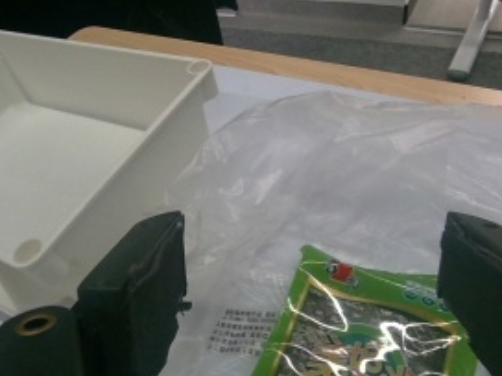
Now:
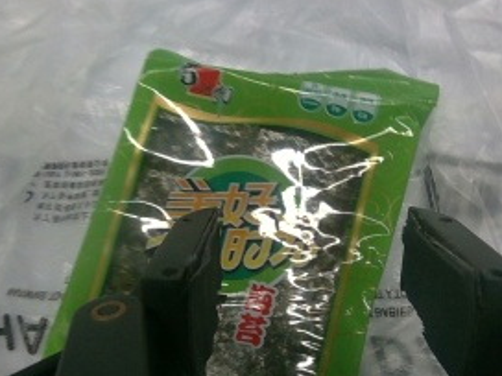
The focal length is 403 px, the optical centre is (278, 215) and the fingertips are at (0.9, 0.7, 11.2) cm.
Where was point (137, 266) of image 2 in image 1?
out of view
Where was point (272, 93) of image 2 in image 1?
[385, 285]
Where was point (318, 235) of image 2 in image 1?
out of view
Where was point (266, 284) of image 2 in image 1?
out of view
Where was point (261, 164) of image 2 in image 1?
[376, 331]
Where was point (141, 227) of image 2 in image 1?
[292, 364]
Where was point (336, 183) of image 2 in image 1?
[427, 350]
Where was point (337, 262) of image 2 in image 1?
out of view
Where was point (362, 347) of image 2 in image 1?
out of view
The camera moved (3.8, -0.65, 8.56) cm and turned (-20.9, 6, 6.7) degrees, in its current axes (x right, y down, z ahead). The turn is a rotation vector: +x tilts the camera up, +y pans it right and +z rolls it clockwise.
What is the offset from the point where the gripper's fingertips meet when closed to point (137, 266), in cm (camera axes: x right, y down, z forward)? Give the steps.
Same point in image 1: out of view, so can't triangulate
Estimated depth ≈ 14.1 cm
Right of the camera = (x - centre x) × depth / focal length = (137 - 278) × 14.1 / 403 = -4.9 cm
Down from the camera = (y - centre y) × depth / focal length = (266 - 215) × 14.1 / 403 = 1.8 cm
From the fingertips = (right, down, depth) - fingertips = (-4.9, 1.8, 14.1) - (0.9, 0.7, 11.2) = (-5.8, 1.1, 2.9) cm
Would closing now pinch that exact spot? no
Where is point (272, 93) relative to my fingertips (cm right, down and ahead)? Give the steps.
Same point in image 1: (385, 285)
Lens distortion: small
With the camera's turn undone = (385, 285) rotated by (20.9, -6, -6.7) degrees = (340, 126)
Parallax in x = 340 - 272 = 68 px
Pixels from centre = 340 - 278 = 62 px
Depth = (focal length × move right - pixels from centre × move ahead) / parallax = (403 × 3.8 - 62 × 8.56) / 68 = (1531.4 - 530.72) / 68 = 1000.68 / 68 = 14.7 cm
Right of the camera = (x - centre x) × depth / focal length = (272 - 278) × 14.7 / 403 = -0.2 cm
Down from the camera = (y - centre y) × depth / focal length = (93 - 215) × 14.7 / 403 = -4.5 cm
From the fingertips = (right, down, depth) - fingertips = (-0.2, -4.5, 14.7) - (0.9, 0.7, 11.2) = (-1.1, -5.2, 3.5) cm
Would closing now pinch that exact spot? no
